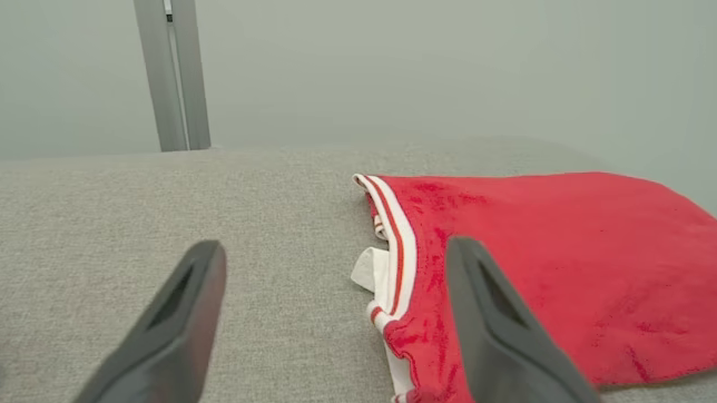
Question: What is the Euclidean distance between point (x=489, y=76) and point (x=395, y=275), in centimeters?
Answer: Roughly 57.3 cm in a straight line.

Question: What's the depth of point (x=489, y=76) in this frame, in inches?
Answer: That's 31.8 in.

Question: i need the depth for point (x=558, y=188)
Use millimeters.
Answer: Roughly 367 mm from the viewpoint.

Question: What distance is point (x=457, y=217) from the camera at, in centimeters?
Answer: Depth: 33.8 cm.

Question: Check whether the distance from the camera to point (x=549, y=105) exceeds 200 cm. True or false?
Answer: false

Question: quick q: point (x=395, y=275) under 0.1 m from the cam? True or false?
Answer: false

